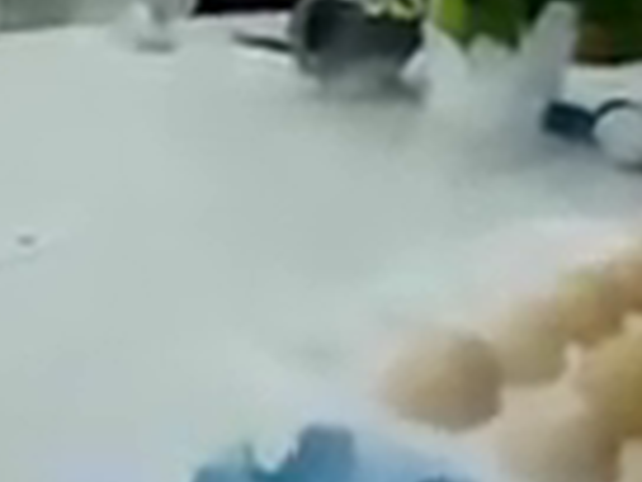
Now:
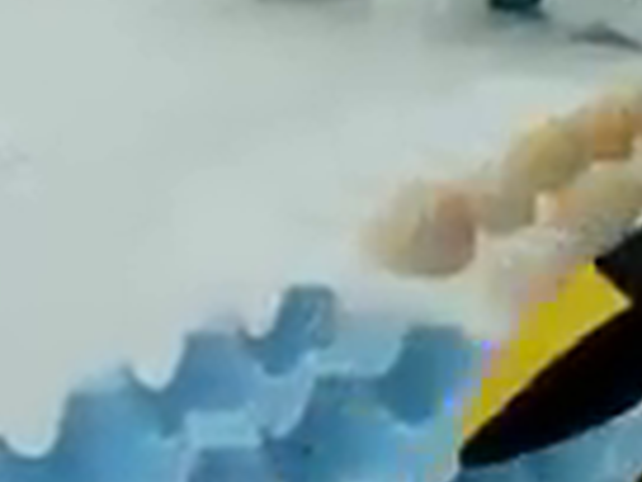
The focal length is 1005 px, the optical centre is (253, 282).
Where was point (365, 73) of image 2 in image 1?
[411, 190]
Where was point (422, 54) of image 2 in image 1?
[470, 175]
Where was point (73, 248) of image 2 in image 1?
[98, 351]
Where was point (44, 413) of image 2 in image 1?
out of view
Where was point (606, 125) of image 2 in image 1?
out of view
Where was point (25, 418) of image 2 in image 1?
out of view
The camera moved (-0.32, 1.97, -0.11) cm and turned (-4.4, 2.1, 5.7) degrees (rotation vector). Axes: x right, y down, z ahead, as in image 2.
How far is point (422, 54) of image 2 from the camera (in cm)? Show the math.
In image 1: (470, 175)
Lens distortion: too large to triangulate
Estimated depth: about 76.1 cm
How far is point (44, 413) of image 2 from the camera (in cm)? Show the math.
In image 1: out of view, so can't triangulate
Estimated depth: about 33.2 cm
